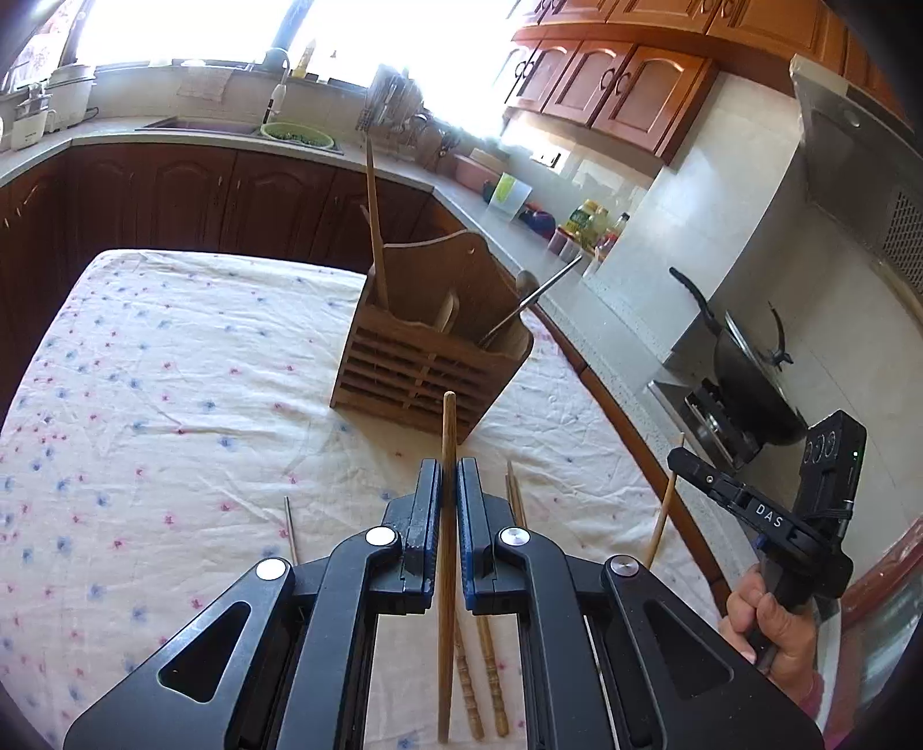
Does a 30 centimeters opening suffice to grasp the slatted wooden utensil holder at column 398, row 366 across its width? yes
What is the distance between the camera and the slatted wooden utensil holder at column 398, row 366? 30.2 centimeters
